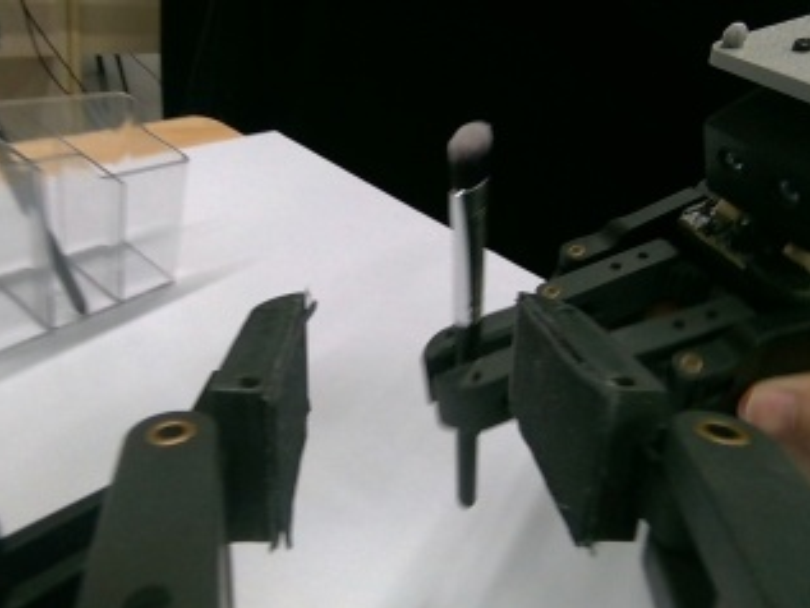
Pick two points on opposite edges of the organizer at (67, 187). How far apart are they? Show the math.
Actual size: about 11.4 cm
Opposite edges: (8, 101), (76, 321)
Size in pixels = sqrt((76 - 8)^2 + (321 - 101)^2) = 230 px
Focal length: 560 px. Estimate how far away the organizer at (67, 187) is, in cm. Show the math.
Depth = focal length * actual size / size in pixels = 560 * 11.4 / 230 = 27.8 cm
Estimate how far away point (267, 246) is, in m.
0.417
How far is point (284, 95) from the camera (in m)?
1.229
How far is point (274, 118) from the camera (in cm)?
126.9
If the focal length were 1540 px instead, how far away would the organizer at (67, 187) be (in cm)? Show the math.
Depth = focal length * actual size / size in pixels = 1540 * 11.4 / 230 = 76.3 cm
